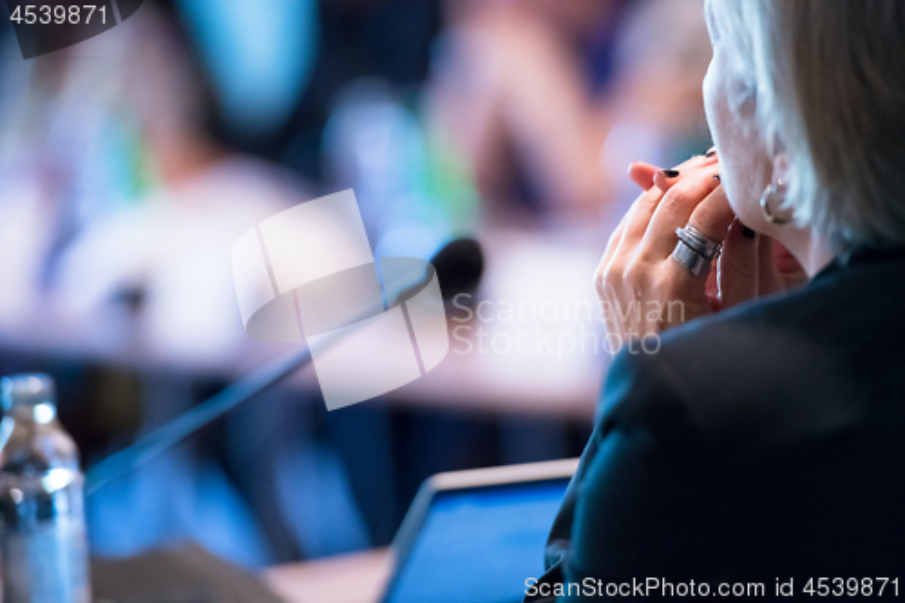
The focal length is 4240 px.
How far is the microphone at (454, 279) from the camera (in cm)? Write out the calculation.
Opposite edges: (87, 471), (482, 261)
Real span parallel to the image plane ≈ 24.0 cm
Span in pixels = sqrt((482 - 87)^2 + (471 - 261)^2) = 447 px
Depth = focal length * real span / span in pixels = 4240 * 24.0 / 447 = 227.7 cm
